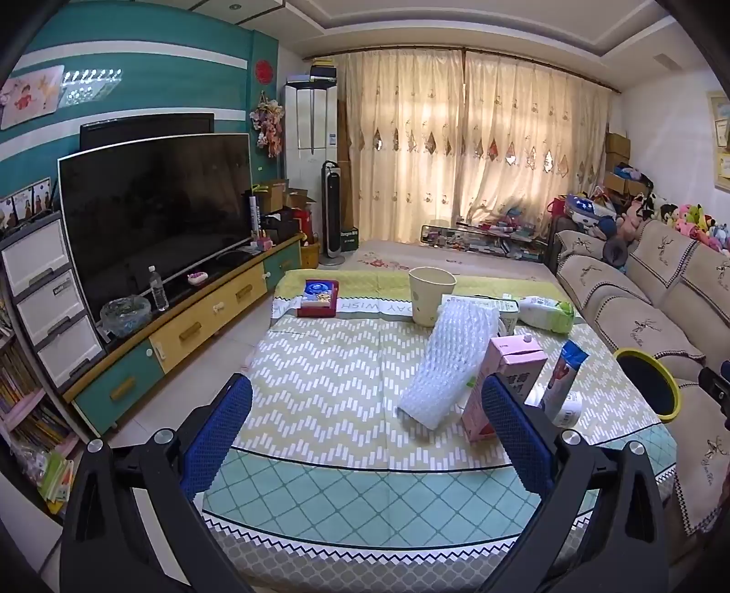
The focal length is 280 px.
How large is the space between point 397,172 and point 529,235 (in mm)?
1484

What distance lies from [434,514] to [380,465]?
0.074m

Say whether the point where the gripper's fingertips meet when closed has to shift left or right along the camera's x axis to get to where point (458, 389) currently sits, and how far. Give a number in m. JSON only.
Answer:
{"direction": "right", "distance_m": 0.099}

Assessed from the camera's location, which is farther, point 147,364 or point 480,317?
point 147,364

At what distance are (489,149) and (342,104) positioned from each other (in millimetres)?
1586

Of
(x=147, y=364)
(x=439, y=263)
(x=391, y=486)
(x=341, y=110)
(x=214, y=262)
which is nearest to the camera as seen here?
(x=391, y=486)

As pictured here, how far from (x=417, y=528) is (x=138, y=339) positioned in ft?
4.265

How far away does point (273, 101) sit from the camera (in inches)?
77.61

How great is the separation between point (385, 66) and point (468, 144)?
3.965 feet

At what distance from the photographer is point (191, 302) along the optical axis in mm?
1265

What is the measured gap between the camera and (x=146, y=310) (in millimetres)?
1022

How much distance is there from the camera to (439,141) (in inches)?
96.88

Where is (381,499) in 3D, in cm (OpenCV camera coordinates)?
(1.7, 18.2, 20.9)

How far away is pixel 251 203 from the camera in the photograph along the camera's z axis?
1874 millimetres

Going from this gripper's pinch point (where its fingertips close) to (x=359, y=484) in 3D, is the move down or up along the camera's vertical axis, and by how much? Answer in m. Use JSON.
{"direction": "down", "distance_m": 0.139}

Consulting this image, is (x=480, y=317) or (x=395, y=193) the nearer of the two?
(x=480, y=317)

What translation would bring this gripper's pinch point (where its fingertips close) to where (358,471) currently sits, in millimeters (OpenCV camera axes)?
(-3, 132, 106)

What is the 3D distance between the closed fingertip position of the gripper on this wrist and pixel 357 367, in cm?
24.8

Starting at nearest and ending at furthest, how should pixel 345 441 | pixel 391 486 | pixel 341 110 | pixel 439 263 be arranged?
pixel 391 486 → pixel 345 441 → pixel 439 263 → pixel 341 110

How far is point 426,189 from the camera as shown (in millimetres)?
2769

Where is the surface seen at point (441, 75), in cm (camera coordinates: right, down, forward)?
(79.2, -225.1, 204.9)

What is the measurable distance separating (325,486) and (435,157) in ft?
9.788

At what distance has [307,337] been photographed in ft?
1.402

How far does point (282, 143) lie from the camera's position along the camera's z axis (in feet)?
7.312

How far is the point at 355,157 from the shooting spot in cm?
270.4

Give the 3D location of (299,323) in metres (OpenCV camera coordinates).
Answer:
(-0.105, 0.038, 0.460)

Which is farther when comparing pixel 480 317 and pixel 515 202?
pixel 515 202
